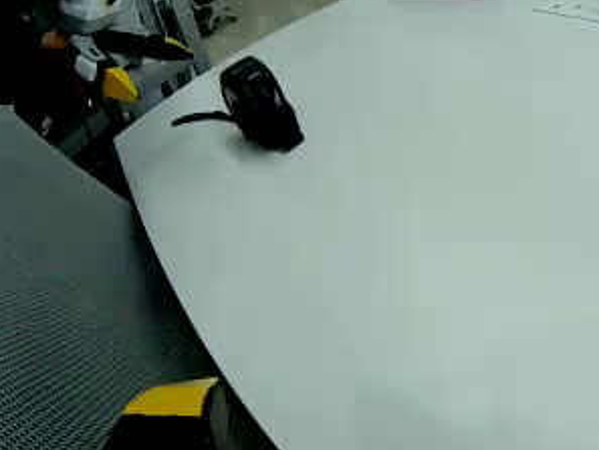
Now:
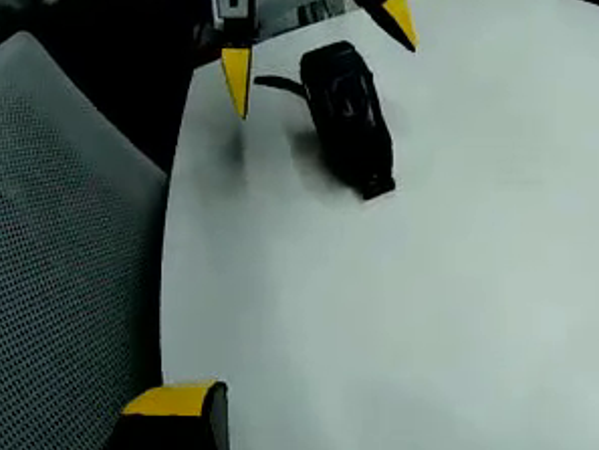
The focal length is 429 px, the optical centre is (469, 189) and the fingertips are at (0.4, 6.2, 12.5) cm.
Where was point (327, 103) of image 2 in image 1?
[247, 93]
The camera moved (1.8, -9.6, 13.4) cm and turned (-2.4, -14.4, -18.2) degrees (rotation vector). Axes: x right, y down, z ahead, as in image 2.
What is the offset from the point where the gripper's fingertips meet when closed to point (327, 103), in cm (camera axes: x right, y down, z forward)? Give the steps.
Match in image 1: (247, 93)
Lens distortion: too large to triangulate
Estimated depth ~ 26.3 cm
Right of the camera ~ -9.2 cm
Down from the camera ~ -5.5 cm
Offset = (right, down, depth) - fingertips = (-9.2, -5.5, 26.3) - (0.4, 6.2, 12.5) = (-9.6, -11.7, 13.8) cm
Between the fingers? no
